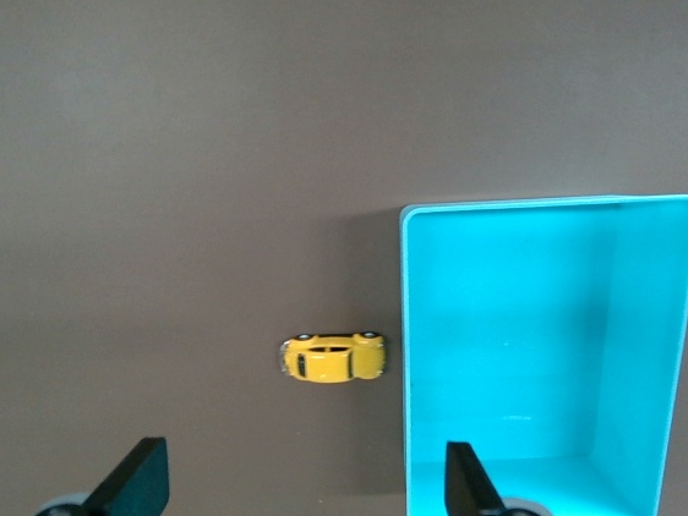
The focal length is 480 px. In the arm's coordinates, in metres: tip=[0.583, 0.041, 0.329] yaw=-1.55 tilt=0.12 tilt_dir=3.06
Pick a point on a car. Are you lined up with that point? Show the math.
Car: at (333, 356)
Spot straight below the gripper: (331, 260)
Offset right in the image ≈ 0.000 m
Offset up in the image ≈ -0.090 m
Image right, in the arm's axes = (cos(yaw), sin(yaw)) = (cos(-1.55), sin(-1.55)) = (0.021, -1.000)
Image up, in the arm's axes = (-sin(yaw), cos(yaw)) = (1.000, 0.021)
Move = offset right · image right + offset up · image up = 0.000 · (0.021, -1.000) + (-0.090) · (1.000, 0.021) = (-0.090, -0.002) m
Target = tip + move = (0.583, 0.041) + (-0.090, -0.002) = (0.493, 0.039) m
Distance to move = √((-0.090)² + (-0.002)²) = 0.090 m
Lined up (within 0.02 m)? 0.090 ≥ 0.02, so no
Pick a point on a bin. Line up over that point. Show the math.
Bin: at (523, 338)
Spot straight below the gripper: (331, 260)
Offset right in the image ≈ 0.204 m
Offset up in the image ≈ -0.087 m
Image right, in the arm's axes = (cos(yaw), sin(yaw)) = (cos(-1.55), sin(-1.55)) = (0.021, -1.000)
Image up, in the arm's axes = (-sin(yaw), cos(yaw)) = (1.000, 0.021)
Move = offset right · image right + offset up · image up = 0.204 · (0.021, -1.000) + (-0.087) · (1.000, 0.021) = (-0.083, -0.206) m
Target = tip + move = (0.583, 0.041) + (-0.083, -0.206) = (0.500, -0.165) m
Distance to move = √((-0.083)² + (-0.206)²) = 0.222 m
Lined up before moving (within 0.02 m)? 0.222 ≥ 0.02, so no
